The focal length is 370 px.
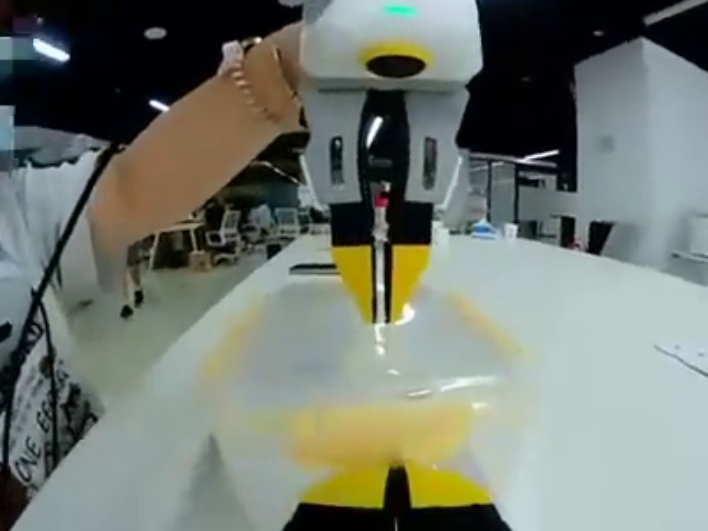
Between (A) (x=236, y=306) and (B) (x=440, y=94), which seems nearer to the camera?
(B) (x=440, y=94)

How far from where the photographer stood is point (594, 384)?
26.2cm

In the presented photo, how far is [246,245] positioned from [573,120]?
188.00 inches

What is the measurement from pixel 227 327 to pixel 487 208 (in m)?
6.330

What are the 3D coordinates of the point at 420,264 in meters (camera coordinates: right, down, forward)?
(0.035, -0.001, 0.191)

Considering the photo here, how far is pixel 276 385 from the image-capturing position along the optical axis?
0.961ft

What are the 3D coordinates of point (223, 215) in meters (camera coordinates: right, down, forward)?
(-2.015, -0.800, 5.482)

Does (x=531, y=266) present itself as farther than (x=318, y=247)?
No

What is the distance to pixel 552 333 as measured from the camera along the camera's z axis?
39.8cm

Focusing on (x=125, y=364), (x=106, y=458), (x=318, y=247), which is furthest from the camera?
(x=125, y=364)

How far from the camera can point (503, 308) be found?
0.514 meters

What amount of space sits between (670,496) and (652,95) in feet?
10.233

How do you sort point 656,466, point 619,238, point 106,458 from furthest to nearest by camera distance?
point 619,238, point 106,458, point 656,466

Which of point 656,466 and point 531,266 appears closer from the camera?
point 656,466

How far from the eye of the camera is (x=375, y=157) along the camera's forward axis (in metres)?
0.194

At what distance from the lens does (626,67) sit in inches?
84.11

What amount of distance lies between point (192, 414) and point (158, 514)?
4.17 inches

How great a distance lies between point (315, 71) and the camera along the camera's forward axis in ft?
0.463

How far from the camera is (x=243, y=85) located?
223 millimetres

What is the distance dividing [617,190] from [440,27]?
324.2 centimetres

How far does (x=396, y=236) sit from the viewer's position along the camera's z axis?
0.187 metres

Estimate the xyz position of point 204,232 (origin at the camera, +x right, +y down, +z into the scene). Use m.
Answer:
(-2.275, -0.529, 5.329)

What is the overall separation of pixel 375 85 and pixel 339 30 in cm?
5.1
